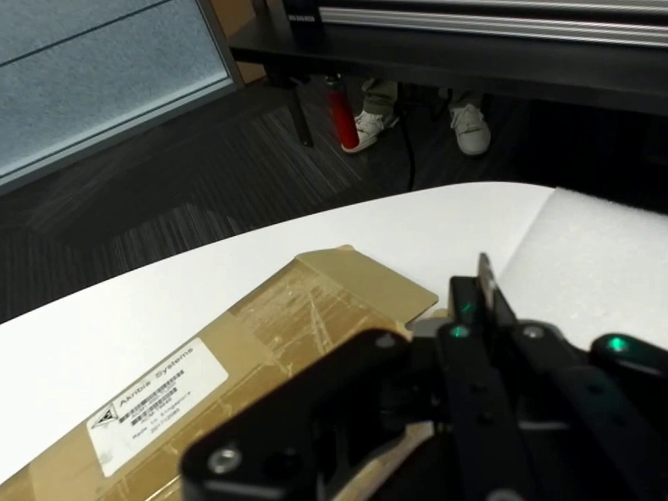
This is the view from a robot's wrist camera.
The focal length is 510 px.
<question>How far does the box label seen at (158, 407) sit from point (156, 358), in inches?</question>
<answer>Somewhere around 4.0 in.</answer>
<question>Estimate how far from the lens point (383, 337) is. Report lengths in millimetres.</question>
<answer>119 mm, roughly.</answer>
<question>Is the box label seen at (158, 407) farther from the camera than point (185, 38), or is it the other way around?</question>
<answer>Probably point (185, 38).</answer>
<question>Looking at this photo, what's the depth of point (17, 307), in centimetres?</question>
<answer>Estimated at 173.0 cm.</answer>
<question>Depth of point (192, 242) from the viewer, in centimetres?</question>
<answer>That's 172.1 cm.</answer>
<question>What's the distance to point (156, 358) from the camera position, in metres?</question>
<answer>About 0.390 m.</answer>
